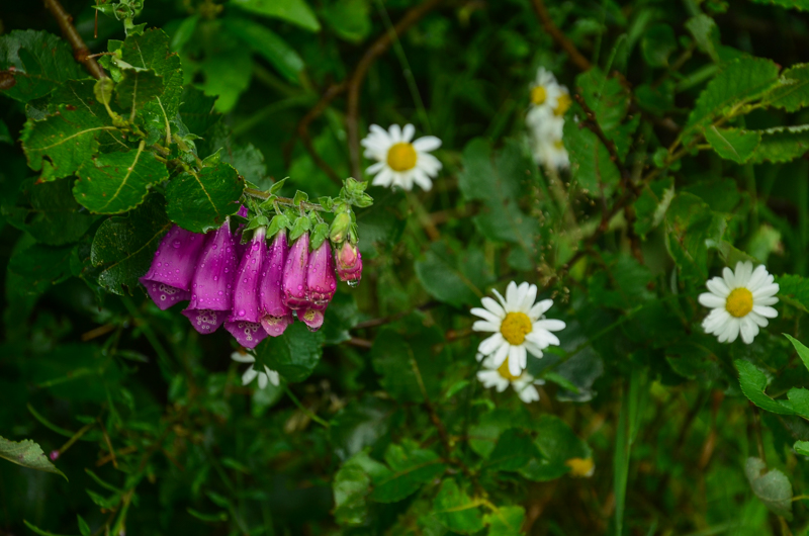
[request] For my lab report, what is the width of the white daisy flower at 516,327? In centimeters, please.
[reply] 4.8 cm
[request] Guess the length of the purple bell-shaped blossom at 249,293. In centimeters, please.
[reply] 4.7 cm
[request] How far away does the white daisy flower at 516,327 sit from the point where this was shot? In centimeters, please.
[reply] 38.1 cm
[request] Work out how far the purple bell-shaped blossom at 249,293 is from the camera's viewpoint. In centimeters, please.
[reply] 28.4 cm
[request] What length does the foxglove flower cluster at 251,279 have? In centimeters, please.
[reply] 8.8 cm
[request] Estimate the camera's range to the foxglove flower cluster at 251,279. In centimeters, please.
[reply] 28.4 cm
